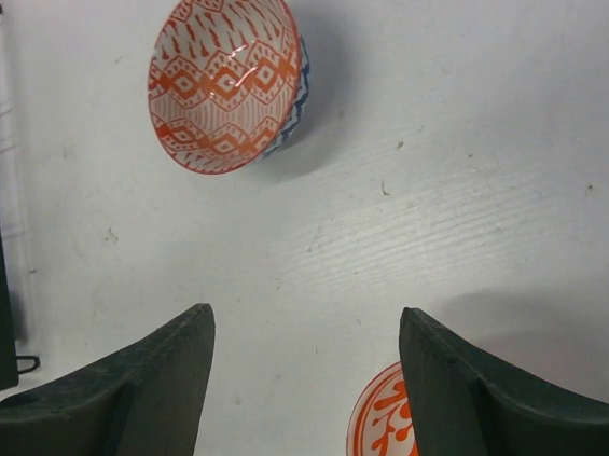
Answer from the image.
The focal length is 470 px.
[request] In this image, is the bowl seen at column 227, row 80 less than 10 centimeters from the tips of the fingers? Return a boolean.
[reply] false
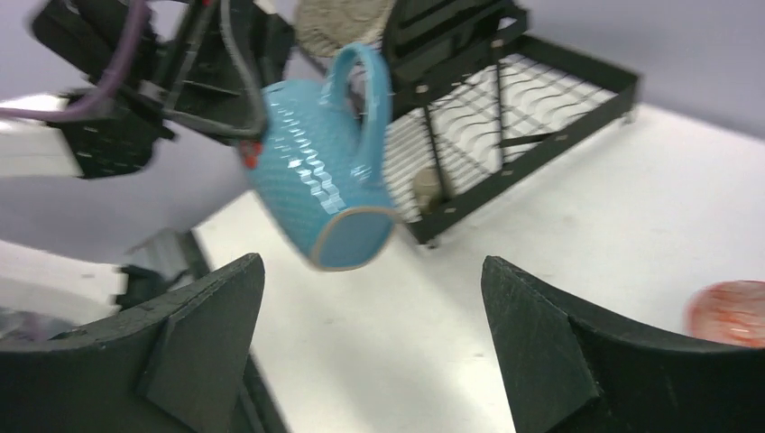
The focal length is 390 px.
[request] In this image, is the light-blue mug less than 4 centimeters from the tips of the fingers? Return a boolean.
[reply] false
